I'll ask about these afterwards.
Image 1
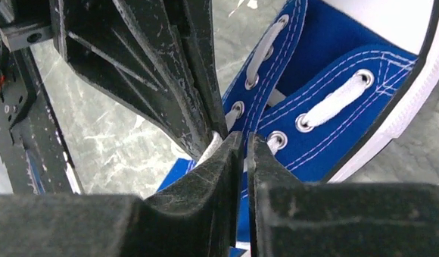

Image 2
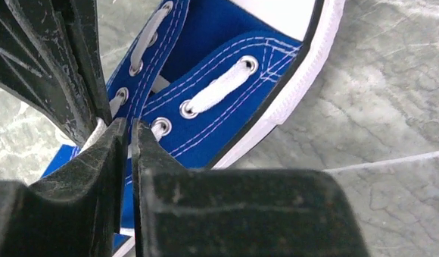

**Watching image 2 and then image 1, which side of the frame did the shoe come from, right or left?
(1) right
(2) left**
2

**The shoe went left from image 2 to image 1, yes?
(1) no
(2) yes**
1

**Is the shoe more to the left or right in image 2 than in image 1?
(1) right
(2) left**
2

